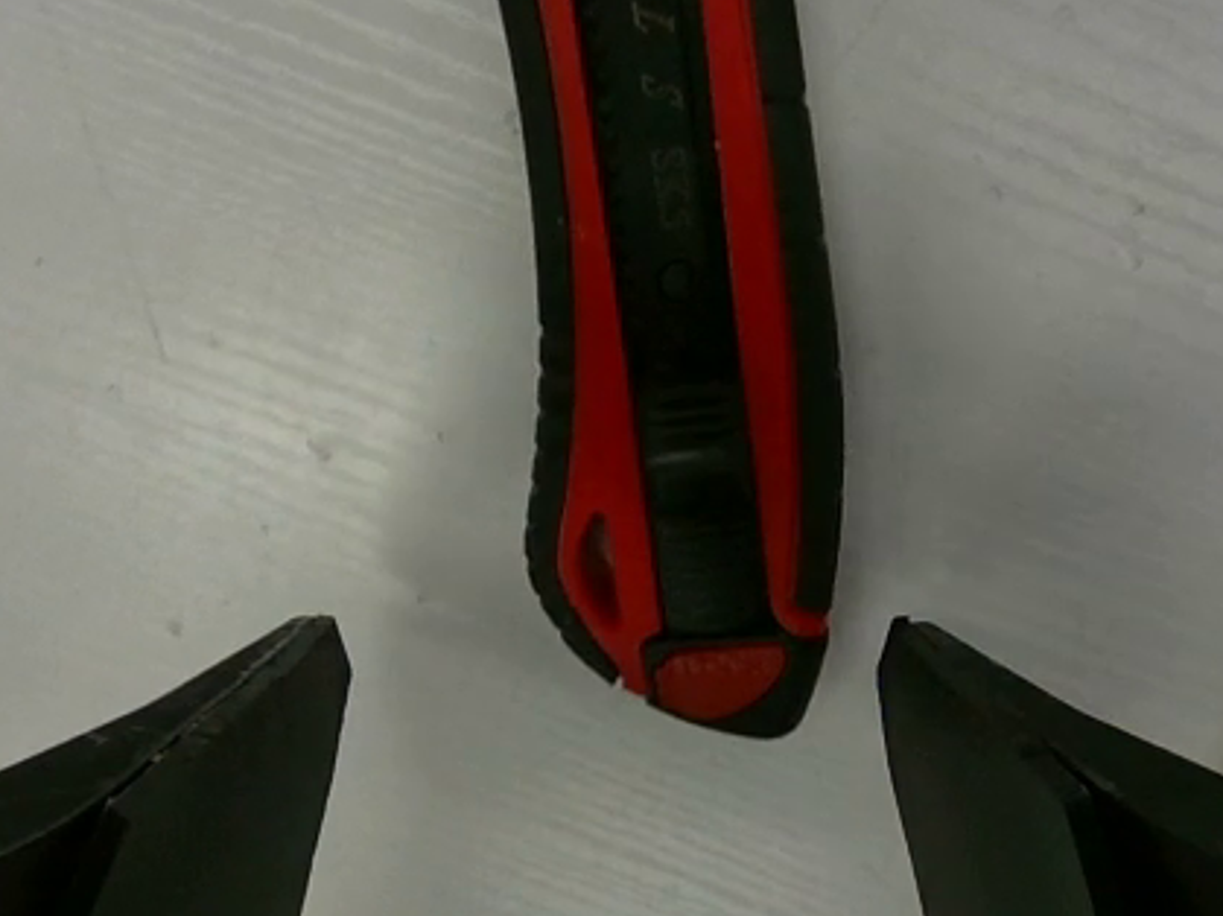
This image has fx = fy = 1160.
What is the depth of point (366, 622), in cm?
16.8
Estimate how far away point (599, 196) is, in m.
0.127
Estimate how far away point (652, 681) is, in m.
0.148
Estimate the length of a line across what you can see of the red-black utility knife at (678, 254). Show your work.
Real span ~ 3.3 cm
Opposite edges: (538, 270), (822, 239)
Span in the image = sqrt((822 - 538)**2 + (270 - 239)**2) = 286 px
